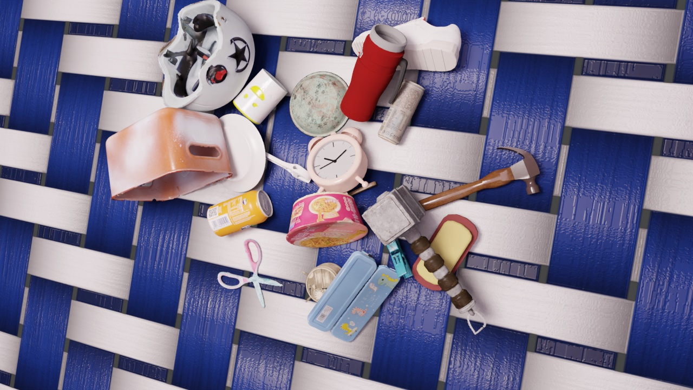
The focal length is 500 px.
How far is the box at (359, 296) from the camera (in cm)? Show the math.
Endpoints: (371, 256), (318, 329)
Physical size ≈ 19.9 cm
Size in pixels = √((371 - 318)² + (329 - 256)²) = 90 px
Distance = focal length × physical size / size in pixels = 500 × 19.9 / 90 = 110.6 cm
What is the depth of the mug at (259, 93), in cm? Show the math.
Endpoints: (276, 79), (243, 115)
Physical size ≈ 11.7 cm
Size in pixels = √((276 - 243)² + (115 - 79)²) = 49 px
Distance = focal length × physical size / size in pixels = 500 × 11.7 / 49 = 119.4 cm
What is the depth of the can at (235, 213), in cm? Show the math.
Endpoints: (209, 225), (271, 201)
Physical size ≈ 15.9 cm
Size in pixels = √((271 - 209)² + (225 - 201)²) = 66 px
Distance = focal length × physical size / size in pixels = 500 × 15.9 / 66 = 120.5 cm
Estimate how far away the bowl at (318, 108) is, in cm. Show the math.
Endpoints: (319, 71), (319, 136)
Physical size ≈ 15.2 cm
Size in pixels = 136 - 71 = 65 px
Distance = focal length × physical size / size in pixels = 500 × 15.2 / 65 = 116.9 cm
